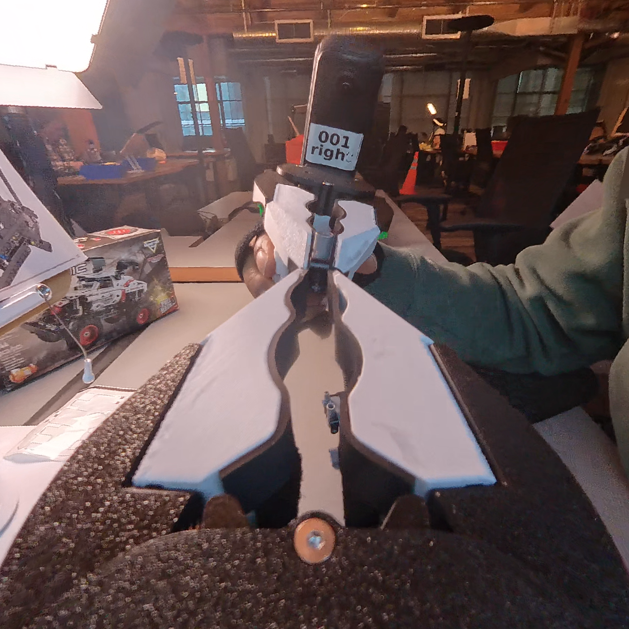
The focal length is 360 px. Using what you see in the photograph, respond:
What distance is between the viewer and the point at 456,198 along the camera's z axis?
472.9 cm

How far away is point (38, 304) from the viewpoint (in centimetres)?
29.5

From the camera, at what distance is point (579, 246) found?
35.1cm

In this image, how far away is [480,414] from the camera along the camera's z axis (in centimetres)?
7.6

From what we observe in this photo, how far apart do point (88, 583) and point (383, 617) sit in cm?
3.9

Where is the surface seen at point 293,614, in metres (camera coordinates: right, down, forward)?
(-0.003, 0.037, 0.045)

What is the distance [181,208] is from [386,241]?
577 millimetres

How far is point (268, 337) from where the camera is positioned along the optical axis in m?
0.099

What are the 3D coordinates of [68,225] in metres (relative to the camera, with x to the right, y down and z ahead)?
(-0.430, -0.156, 0.645)

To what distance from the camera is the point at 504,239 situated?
109.0 cm

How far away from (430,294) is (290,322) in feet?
0.973

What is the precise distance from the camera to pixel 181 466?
6.7 cm

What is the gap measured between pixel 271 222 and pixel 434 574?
169 millimetres

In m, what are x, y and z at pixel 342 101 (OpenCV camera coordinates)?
(0.019, -0.144, 0.243)

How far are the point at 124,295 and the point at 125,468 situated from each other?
554 millimetres

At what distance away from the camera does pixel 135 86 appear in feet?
2.016

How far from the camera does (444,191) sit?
4906 mm
